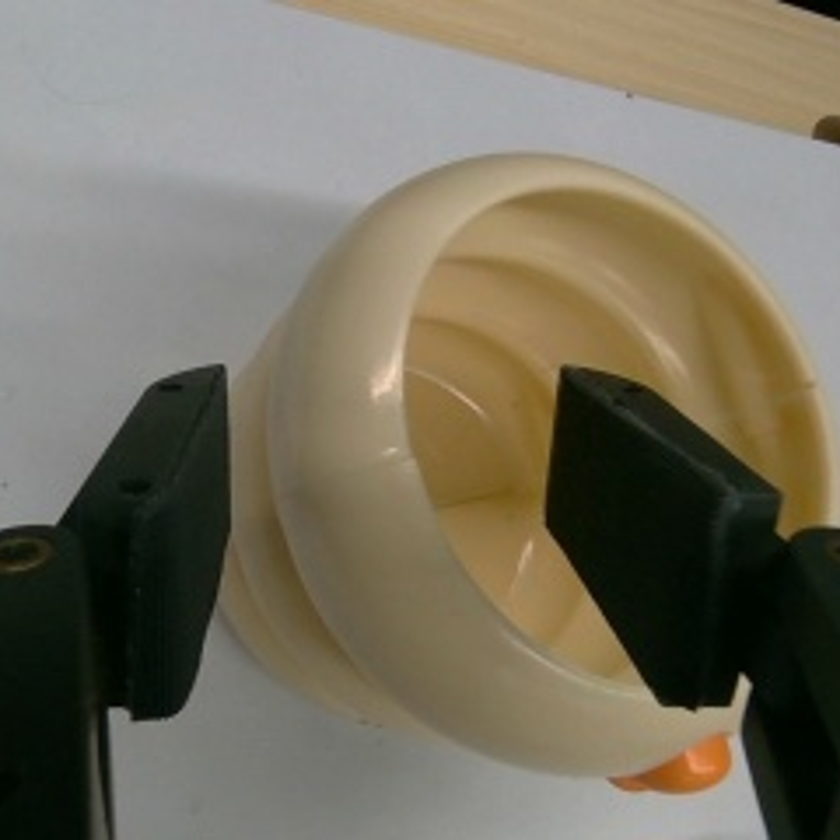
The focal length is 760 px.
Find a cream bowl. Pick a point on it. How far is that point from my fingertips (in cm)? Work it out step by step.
Where the fingertips would meet: at (407, 434), depth ≈ 11.2 cm
Cream bowl: at (505, 316), depth ≈ 16.8 cm
Forward = object depth − fingertip depth = 16.8 − 11.2 = 5.6 cm
Right of the fingertips ≈ 2.7 cm
Down from the fingertips ≈ -2.5 cm
Total distance = √(forward² + right² + down²) = √(5.6² + 2.7² + (-2.5)²) = 6.7 cm
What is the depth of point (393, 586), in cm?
10.0
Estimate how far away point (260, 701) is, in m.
0.180
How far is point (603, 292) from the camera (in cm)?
15.1
